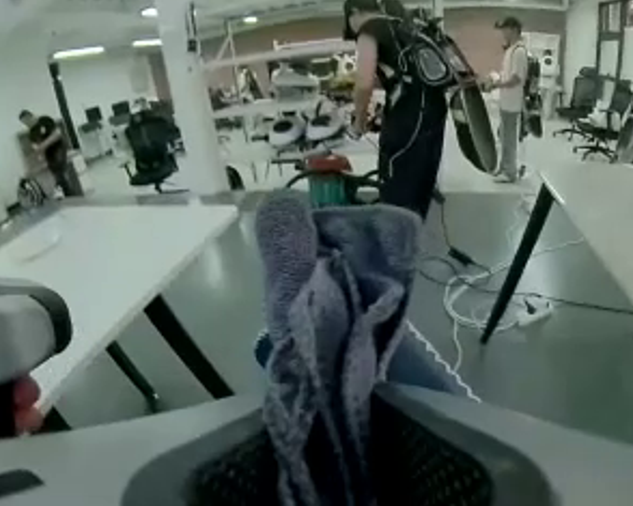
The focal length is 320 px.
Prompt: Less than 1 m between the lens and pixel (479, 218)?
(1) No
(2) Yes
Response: 1

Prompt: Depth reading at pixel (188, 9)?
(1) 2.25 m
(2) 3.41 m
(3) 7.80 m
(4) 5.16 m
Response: 1

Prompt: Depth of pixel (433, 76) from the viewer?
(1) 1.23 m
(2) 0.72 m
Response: 1

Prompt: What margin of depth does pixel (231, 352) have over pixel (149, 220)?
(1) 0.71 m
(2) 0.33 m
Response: 1

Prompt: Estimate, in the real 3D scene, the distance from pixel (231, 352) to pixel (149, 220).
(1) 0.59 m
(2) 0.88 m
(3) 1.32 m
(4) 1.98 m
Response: 2

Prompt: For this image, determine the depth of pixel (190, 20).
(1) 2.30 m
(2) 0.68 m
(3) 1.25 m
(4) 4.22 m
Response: 1

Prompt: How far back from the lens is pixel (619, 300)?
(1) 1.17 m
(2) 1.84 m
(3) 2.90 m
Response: 1

